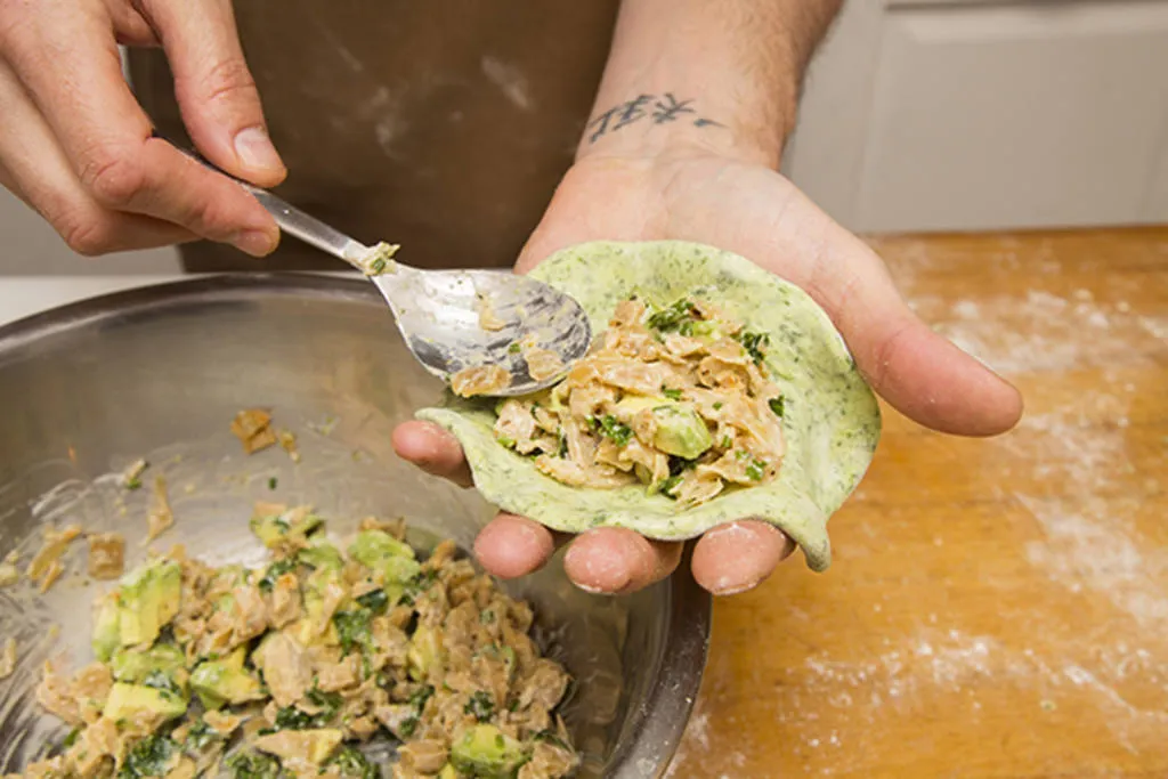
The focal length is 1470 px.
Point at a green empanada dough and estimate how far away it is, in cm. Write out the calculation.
Position in the image: (795, 371)
Edges: (421, 412), (873, 402)
Size in pixels = sqrt((873 - 421)^2 + (412 - 402)^2) = 452 px
Actual size: about 13.7 cm
Distance = focal length * actual size / size in pixels = 1470 * 13.7 / 452 = 44.6 cm
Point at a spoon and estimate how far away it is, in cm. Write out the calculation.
Position in the image: (456, 306)
Edges: (180, 148), (569, 362)
Size in pixels = sqrt((569 - 180)^2 + (362 - 148)^2) = 444 px
Actual size: about 13.7 cm
Distance = focal length * actual size / size in pixels = 1470 * 13.7 / 444 = 45.4 cm
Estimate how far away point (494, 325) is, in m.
0.453
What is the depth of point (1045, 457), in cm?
56.1
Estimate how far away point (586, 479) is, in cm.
43.4
